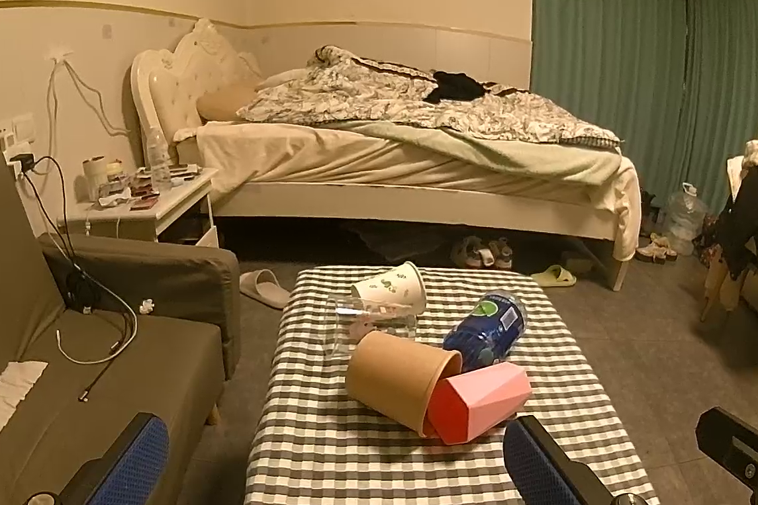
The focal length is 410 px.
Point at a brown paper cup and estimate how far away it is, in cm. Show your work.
Pixel: (392, 375)
Endpoints: (381, 412), (416, 342)
Size in the image = sqrt((416 - 381)^2 + (412 - 342)^2) = 78 px
Physical size ≈ 7.1 cm
Depth = focal length * physical size / size in the image = 410 * 7.1 / 78 = 37.3 cm
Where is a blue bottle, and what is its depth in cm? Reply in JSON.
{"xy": [491, 327], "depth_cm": 41.5}
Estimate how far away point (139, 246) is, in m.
0.89
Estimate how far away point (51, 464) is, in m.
0.52
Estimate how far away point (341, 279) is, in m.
0.62
